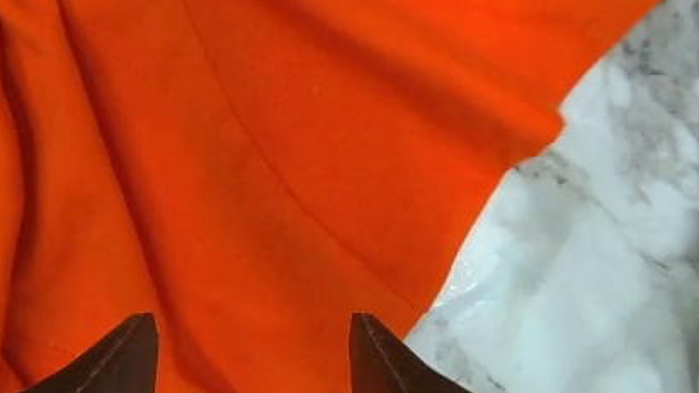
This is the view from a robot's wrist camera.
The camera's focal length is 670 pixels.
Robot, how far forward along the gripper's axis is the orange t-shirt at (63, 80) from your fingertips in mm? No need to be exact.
78
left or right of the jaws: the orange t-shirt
left
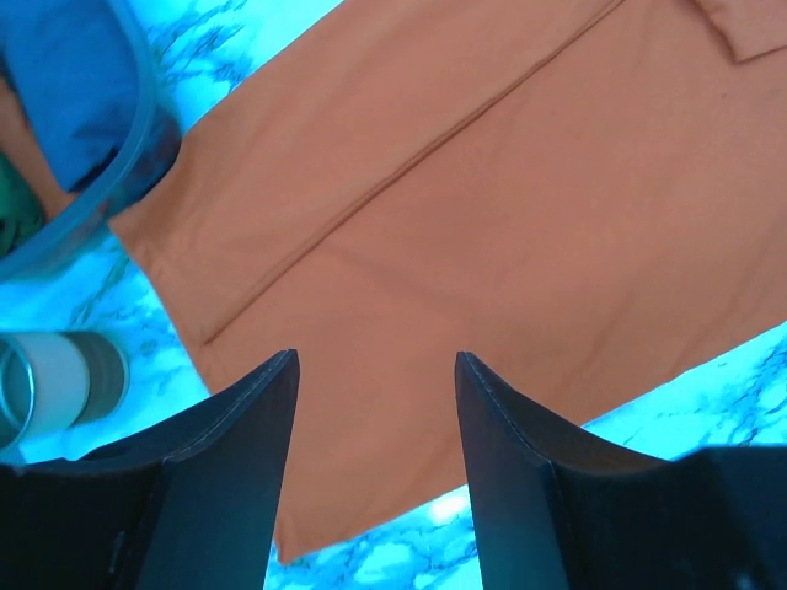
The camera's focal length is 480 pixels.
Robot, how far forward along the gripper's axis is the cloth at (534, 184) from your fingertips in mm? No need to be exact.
167
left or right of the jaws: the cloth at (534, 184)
right
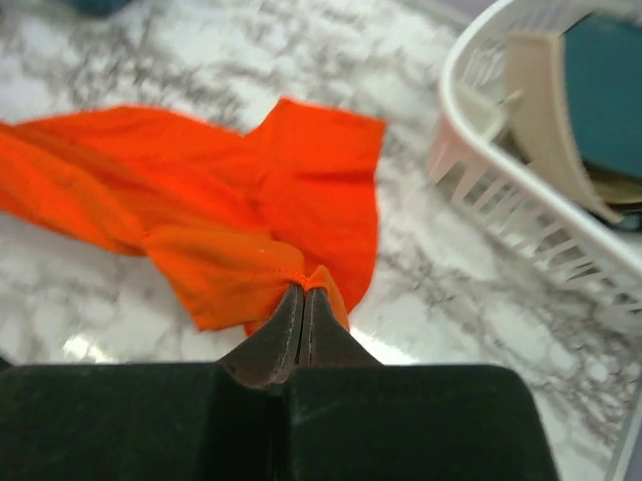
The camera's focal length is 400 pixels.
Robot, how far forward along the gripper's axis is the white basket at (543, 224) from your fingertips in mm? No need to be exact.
177
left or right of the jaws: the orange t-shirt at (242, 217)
left
